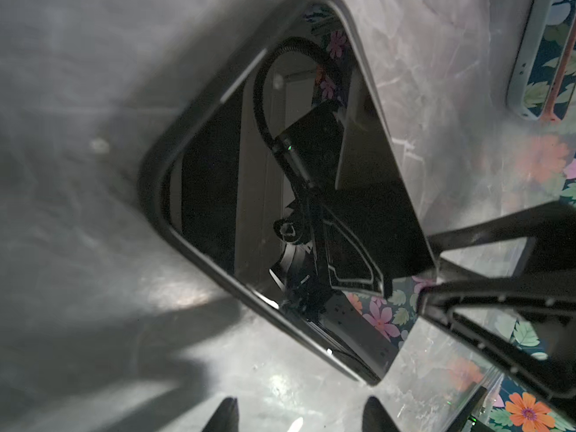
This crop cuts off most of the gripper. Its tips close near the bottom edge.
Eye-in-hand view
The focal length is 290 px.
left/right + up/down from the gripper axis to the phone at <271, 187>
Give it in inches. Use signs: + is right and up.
-0.4, 2.4
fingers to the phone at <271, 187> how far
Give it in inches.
2.7
